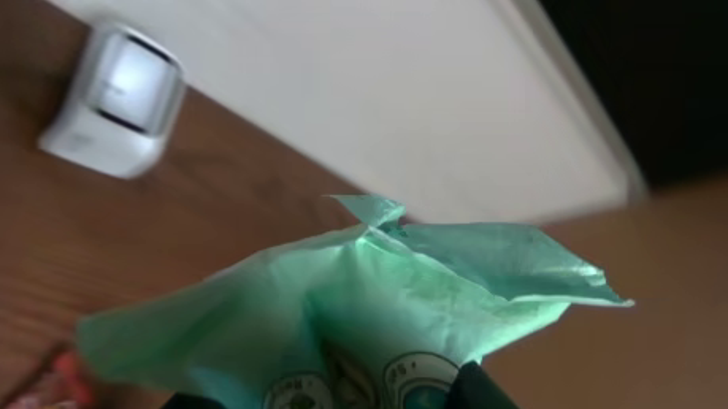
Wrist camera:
> how far apart the point at x=727, y=259 and the point at x=189, y=233
Use meters.
0.790 m
> What's the camera's distance to the point at x=562, y=61 in meters?
0.613 m
> I'd like the distance from the camera to the point at x=400, y=40. Use meters.
0.566 m
> What's the depth of the point at x=727, y=259 in this frame in meters?
0.817 m
> I want to know how far the point at x=189, y=233 is from the camera. Use meters.
0.573 m
> Does the point at x=549, y=48 appear closer to the camera than the point at x=149, y=133 in this picture? Write 1 for yes and 0 for no.
0
> distance camera the point at x=316, y=357
Use meters.
0.074 m
